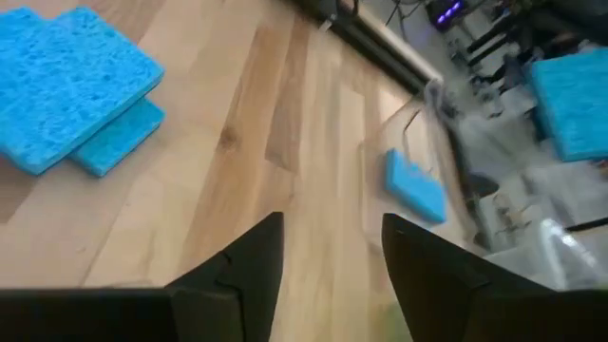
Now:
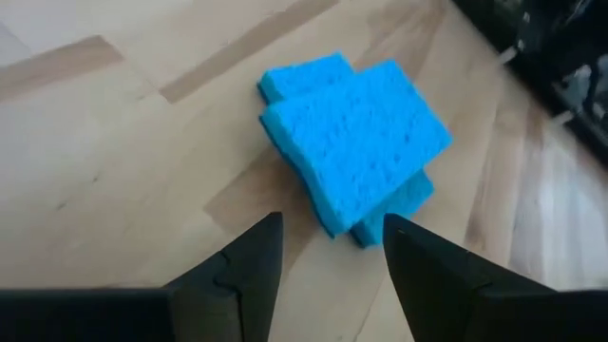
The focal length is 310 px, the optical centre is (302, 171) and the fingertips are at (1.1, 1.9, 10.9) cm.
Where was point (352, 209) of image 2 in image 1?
[42, 149]
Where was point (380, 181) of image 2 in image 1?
[75, 120]
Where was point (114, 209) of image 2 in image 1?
out of view
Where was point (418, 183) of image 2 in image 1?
[144, 111]
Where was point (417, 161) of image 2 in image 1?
[120, 94]
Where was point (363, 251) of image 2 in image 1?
[99, 180]
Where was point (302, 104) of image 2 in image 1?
out of view
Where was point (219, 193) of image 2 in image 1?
out of view
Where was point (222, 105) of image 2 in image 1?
out of view
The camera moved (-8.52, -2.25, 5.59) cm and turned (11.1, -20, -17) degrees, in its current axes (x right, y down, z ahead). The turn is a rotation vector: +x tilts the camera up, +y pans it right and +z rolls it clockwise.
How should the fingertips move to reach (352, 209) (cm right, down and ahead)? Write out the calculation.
In image 1: (42, 149)
Lens distortion: small
With the camera's turn undone = (42, 149) rotated by (-11.1, 20, 17) degrees = (196, 161)
Shift in x = 196 - 352 = -156 px
Pixels from centre = 196 - 302 = -106 px
Depth = (focal length * move right - pixels from centre * move ahead) / shift = (310 * (-8.52) - (-106) * 5.59) / (-156) = (-2641.2 - (-592.54)) / (-156) = -2048.66 / (-156) = 13.1 cm
Right of the camera = (x - centre x) * depth / focal length = (352 - 302) * 13.1 / 310 = 2.1 cm
Down from the camera = (y - centre y) * depth / focal length = (209 - 171) * 13.1 / 310 = 1.6 cm
Offset = (right, down, depth) - fingertips = (2.1, 1.6, 13.1) - (1.1, 1.9, 10.9) = (1.0, -0.3, 2.2) cm
Is that point where the fingertips would close? no
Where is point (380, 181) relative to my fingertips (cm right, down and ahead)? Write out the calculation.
In image 1: (75, 120)
Lens distortion: small
With the camera's turn undone = (75, 120) rotated by (-11.1, 20, 17) degrees = (226, 145)
Shift in x = 226 - 380 = -154 px
Pixels from centre = 226 - 302 = -76 px
Depth = (focal length * move right - pixels from centre * move ahead) / shift = (310 * (-8.52) - (-76) * 5.59) / (-154) = (-2641.2 - (-424.84)) / (-154) = -2216.36 / (-154) = 14.4 cm
Right of the camera = (x - centre x) * depth / focal length = (380 - 302) * 14.4 / 310 = 3.6 cm
Down from the camera = (y - centre y) * depth / focal length = (181 - 171) * 14.4 / 310 = 0.5 cm
Offset = (right, down, depth) - fingertips = (3.6, 0.5, 14.4) - (1.1, 1.9, 10.9) = (2.5, -1.4, 3.5) cm
Is that point where the fingertips would close? no
